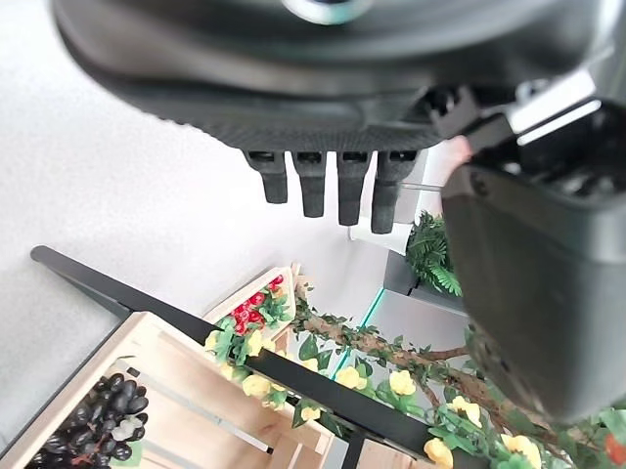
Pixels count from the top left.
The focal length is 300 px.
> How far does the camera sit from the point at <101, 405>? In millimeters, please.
388 millimetres.
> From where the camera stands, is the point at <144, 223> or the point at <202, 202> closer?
The point at <144, 223>.
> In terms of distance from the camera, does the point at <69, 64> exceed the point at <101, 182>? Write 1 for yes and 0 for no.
0
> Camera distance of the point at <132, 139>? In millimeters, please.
I'd estimate 706 millimetres.
